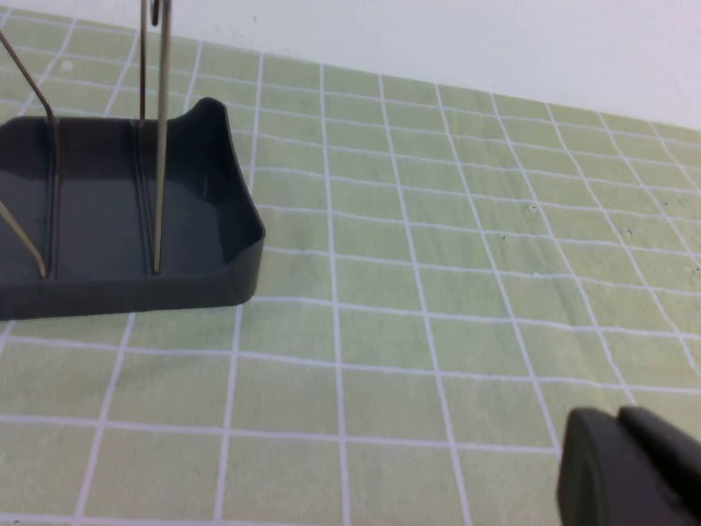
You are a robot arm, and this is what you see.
[request] In terms of depth, which comes first from the camera: the point at (x=291, y=219) or the point at (x=253, y=249)?
[reply] Comparing how far the point at (x=291, y=219) and the point at (x=253, y=249) are from the camera, the nearer is the point at (x=253, y=249).
[request] In terms of depth, which comes first from the camera: the point at (x=691, y=315) or the point at (x=138, y=304)?
[reply] Comparing how far the point at (x=691, y=315) and the point at (x=138, y=304) are from the camera, the nearer is the point at (x=138, y=304).
[request] How far away does the point at (x=137, y=70) sit from the point where this was shot? Give it in millimeters.
[reply] The camera sees the point at (x=137, y=70) at a depth of 487 millimeters.
[request] Could you estimate how far the point at (x=589, y=204) is from the camera? Give it in millimeters.
[reply] The point at (x=589, y=204) appears at a camera distance of 475 millimeters.
[request] i need the depth for the point at (x=19, y=82)
Give it in millimeters.
[reply] The depth at the point at (x=19, y=82) is 443 millimeters.
